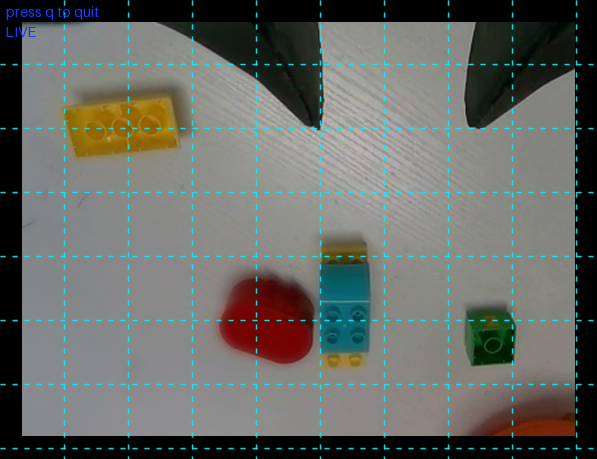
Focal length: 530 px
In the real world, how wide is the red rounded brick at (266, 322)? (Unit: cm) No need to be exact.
6

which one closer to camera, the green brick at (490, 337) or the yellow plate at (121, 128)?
yellow plate

